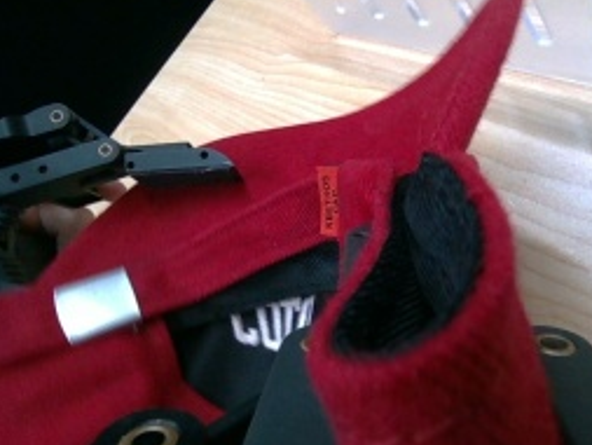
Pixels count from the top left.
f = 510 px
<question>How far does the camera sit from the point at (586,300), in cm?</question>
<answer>I'd say 18.2 centimetres.</answer>
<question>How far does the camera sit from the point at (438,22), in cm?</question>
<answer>I'd say 26.7 centimetres.</answer>
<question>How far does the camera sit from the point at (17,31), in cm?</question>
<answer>I'd say 66.9 centimetres.</answer>
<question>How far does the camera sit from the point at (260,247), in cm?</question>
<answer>I'd say 16.9 centimetres.</answer>
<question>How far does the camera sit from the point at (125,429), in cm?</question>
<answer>I'd say 6.7 centimetres.</answer>
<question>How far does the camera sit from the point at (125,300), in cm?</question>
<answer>I'd say 16.9 centimetres.</answer>
